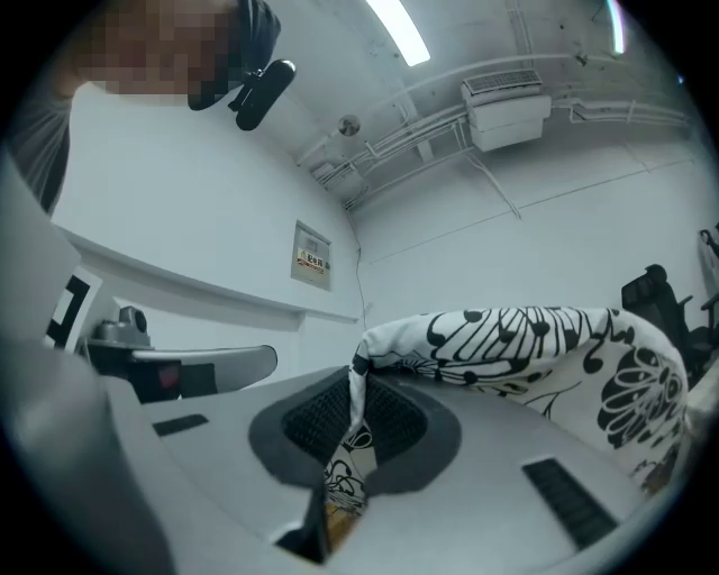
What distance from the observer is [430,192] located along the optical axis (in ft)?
5.412

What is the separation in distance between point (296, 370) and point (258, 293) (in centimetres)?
57.1

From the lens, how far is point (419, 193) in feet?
5.652

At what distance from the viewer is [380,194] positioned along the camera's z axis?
79.41 inches

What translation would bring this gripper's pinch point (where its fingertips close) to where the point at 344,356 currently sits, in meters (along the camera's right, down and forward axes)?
(-0.121, 0.542, 1.269)

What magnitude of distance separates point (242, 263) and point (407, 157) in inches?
82.83

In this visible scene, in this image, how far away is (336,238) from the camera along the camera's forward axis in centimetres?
170.1

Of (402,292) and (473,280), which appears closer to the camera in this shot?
(473,280)

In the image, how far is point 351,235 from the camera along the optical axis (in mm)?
1995

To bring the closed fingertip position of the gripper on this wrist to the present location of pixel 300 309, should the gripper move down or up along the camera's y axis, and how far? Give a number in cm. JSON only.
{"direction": "down", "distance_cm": 10.5}

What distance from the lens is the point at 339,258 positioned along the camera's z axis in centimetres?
164.4

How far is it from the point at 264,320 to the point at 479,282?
63.26 inches

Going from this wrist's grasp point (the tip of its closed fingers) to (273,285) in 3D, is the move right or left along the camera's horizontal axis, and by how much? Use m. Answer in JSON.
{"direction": "left", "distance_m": 0.509}

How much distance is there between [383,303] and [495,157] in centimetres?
204.6

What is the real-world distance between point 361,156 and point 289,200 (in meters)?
0.925

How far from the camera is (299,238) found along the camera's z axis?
129.6cm

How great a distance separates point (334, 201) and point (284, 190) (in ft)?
2.478

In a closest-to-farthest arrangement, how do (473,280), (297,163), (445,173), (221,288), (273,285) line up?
(221,288) < (273,285) < (473,280) < (297,163) < (445,173)

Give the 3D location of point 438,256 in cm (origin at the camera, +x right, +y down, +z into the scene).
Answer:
(72.7, -27.5, 146.2)

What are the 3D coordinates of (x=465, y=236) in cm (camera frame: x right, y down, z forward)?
(95.8, -45.3, 135.5)

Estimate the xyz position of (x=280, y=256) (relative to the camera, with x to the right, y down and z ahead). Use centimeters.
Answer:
(-52.3, -19.8, 105.5)

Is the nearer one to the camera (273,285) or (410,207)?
(273,285)

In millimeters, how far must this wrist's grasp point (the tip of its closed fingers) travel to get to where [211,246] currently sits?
974

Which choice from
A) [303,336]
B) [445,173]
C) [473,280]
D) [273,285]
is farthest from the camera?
[445,173]

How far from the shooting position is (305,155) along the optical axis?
4.526 ft

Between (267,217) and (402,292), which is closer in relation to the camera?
(267,217)

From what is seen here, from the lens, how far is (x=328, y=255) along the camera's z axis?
156.2 centimetres
